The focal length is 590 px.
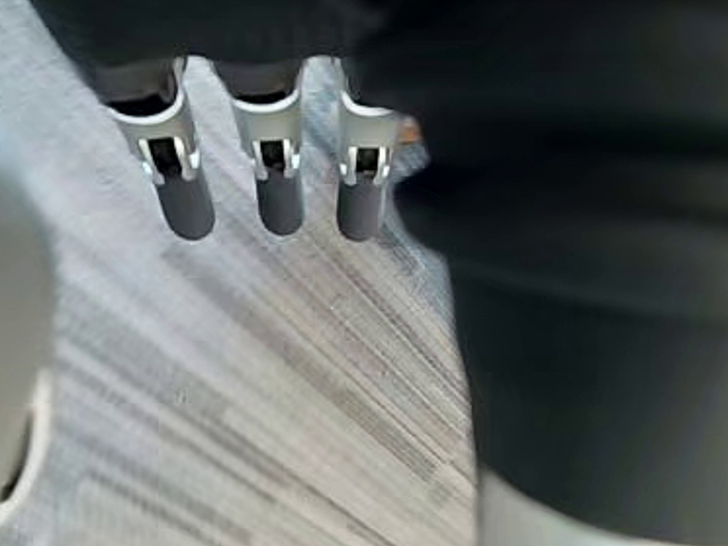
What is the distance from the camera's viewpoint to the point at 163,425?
60.8 cm

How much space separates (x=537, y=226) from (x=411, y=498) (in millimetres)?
866

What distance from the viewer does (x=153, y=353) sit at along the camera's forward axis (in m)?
0.58

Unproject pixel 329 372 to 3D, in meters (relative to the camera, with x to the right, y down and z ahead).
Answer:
(-0.043, 0.121, 0.717)

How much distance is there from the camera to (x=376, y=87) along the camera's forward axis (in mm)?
68

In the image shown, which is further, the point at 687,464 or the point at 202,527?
the point at 202,527

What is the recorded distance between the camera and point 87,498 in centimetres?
57.5

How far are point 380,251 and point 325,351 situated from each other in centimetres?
13.7

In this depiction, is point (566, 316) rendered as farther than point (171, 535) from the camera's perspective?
No

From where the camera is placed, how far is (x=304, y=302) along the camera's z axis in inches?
26.46

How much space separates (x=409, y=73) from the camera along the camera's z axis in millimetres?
63

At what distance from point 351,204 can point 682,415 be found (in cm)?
14.8

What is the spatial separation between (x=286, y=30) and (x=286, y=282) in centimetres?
58.0

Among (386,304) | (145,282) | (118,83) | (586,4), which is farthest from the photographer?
(386,304)

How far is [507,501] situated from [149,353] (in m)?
0.56

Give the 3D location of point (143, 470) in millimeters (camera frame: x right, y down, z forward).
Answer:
(-232, 208, 604)

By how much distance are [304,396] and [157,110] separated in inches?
23.50

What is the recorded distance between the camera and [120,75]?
0.11 m

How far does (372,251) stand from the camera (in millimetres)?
714

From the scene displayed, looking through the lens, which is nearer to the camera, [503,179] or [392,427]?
[503,179]

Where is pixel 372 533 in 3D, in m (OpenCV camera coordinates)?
(0.010, 0.360, 0.830)

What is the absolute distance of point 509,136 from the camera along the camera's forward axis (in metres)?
0.06

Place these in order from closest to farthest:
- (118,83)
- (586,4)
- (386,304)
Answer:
(586,4), (118,83), (386,304)
